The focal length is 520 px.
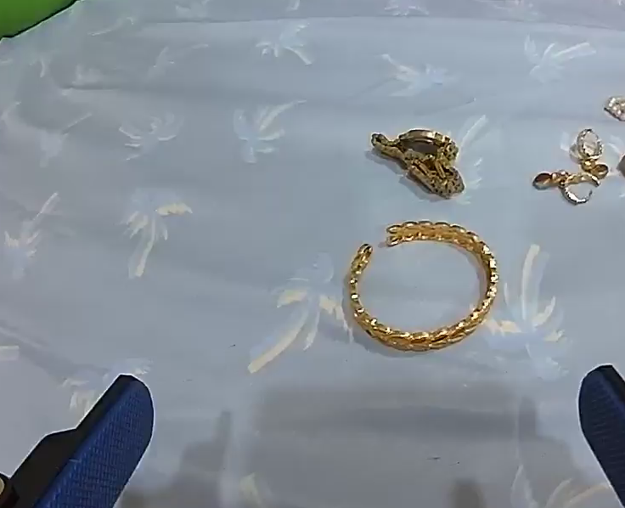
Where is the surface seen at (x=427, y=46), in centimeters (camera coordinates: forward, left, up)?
(30.2, -7.0, 12.9)

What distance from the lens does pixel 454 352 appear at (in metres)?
0.19

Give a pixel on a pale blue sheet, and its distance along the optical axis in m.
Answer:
[105,197], 0.281 m

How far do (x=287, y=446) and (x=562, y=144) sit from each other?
0.618 feet

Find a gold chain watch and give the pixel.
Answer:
(420,162)

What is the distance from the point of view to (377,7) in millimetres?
348

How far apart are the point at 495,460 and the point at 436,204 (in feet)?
0.38

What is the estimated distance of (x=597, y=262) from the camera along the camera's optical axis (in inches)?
7.55

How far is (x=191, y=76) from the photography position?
34.0 cm

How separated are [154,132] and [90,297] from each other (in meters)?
0.12

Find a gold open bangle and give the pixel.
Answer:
[423,287]

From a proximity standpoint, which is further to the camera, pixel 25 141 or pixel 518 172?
pixel 25 141

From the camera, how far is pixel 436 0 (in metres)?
0.34

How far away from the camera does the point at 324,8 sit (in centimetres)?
36.1

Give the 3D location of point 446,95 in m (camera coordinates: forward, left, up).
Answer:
(0.271, -0.073, 0.087)

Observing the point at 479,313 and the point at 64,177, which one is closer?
the point at 479,313

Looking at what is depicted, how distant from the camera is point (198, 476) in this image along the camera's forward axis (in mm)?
177

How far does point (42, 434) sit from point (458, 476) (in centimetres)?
17.0

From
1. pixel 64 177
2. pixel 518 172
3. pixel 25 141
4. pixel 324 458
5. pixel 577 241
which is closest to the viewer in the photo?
pixel 324 458

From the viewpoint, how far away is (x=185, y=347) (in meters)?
0.21
